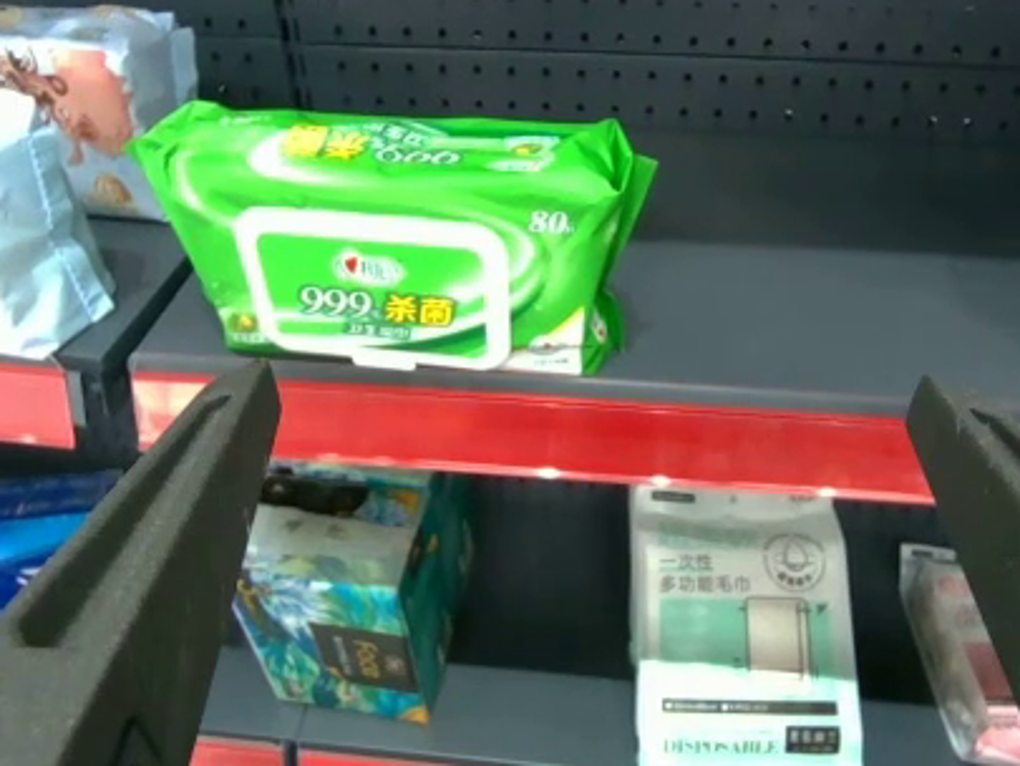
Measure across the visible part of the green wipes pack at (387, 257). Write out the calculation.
Real size ~ 10.4 cm
Opposite edges: (383, 363), (394, 117)
Size in the image = sqrt((394 - 383)**2 + (363 - 117)**2) = 246 px
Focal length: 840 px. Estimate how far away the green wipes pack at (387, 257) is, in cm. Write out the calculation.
Depth = focal length * real size / size in the image = 840 * 10.4 / 246 = 35.5 cm
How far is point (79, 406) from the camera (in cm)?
39.5
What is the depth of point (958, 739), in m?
0.666
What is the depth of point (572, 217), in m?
0.325
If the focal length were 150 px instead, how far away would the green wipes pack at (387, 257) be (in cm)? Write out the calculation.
Depth = focal length * real size / size in the image = 150 * 10.4 / 246 = 6.3 cm
